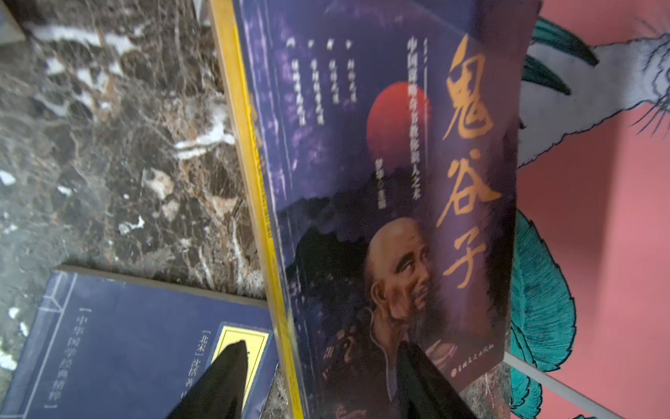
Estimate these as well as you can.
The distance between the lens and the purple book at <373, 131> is 11.6 cm.
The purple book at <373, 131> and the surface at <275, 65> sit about 4.8 cm from each other.
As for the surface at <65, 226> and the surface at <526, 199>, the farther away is the surface at <526, 199>.
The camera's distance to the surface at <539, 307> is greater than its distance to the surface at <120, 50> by 24.9 cm.
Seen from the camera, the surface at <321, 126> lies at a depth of 10.4 cm.
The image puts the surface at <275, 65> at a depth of 9.2 cm.
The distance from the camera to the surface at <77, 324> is 12.1 cm.
